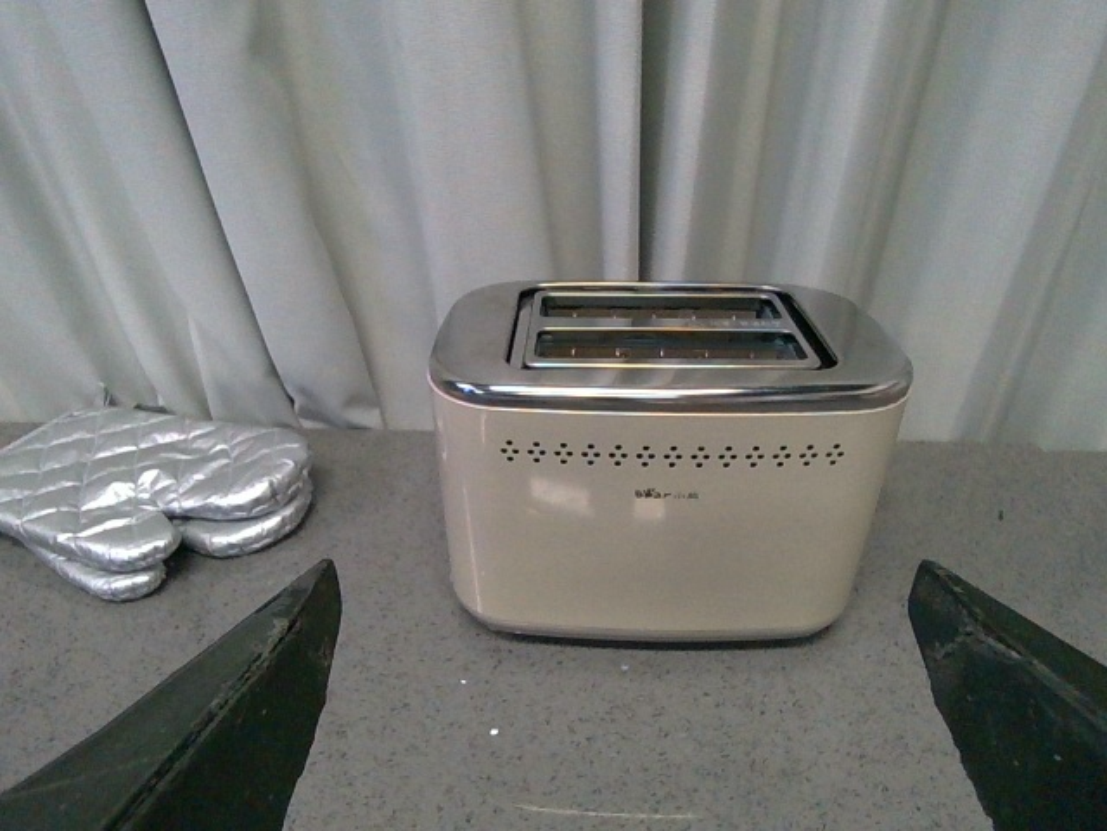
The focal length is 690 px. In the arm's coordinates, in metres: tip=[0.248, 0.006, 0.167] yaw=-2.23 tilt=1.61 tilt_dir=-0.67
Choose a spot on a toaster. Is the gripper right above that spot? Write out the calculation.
Toaster: at (663, 450)
Where the gripper would land: below the image
Offset right in the image: about 0.041 m
Offset up in the image: about 0.208 m
Image right, in the arm's axes = (cos(yaw), sin(yaw)) = (cos(-2.23), sin(-2.23)) = (-0.612, -0.790)
Image up, in the arm's axes = (-sin(yaw), cos(yaw)) = (0.790, -0.612)
Move = offset right * image right + offset up * image up = 0.041 * (-0.612, -0.790) + 0.208 * (0.790, -0.612) = (0.139, -0.160) m
Target = tip + move = (0.248, 0.006) + (0.139, -0.160) = (0.387, -0.154) m
Length of the move = sqrt(0.139^2 + (-0.160)^2) = 0.212 m
Lined up (within 0.02 m)? 0.212 >= 0.02, so no
